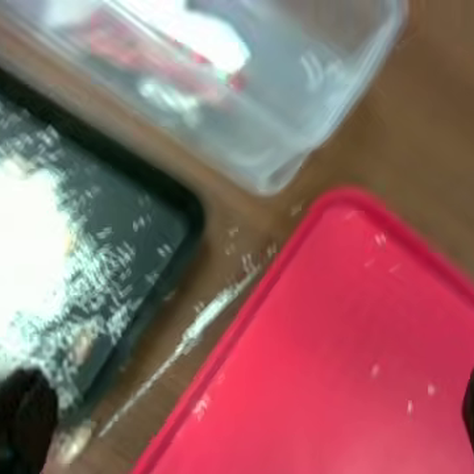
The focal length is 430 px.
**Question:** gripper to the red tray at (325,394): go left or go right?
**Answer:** Right

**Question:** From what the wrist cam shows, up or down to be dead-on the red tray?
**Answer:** Down

